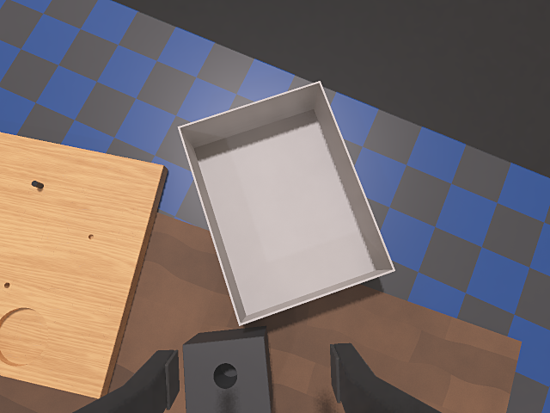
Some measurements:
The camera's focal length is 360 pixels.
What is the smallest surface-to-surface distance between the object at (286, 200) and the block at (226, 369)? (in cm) 1 centimeter.
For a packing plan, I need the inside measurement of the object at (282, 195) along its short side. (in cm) 13 centimeters.
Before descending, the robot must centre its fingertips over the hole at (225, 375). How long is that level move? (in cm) 5 centimeters.
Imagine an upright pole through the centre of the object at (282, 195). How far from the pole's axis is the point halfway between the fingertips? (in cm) 10 centimeters.
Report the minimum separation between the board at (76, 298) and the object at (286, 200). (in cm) 3 centimeters.
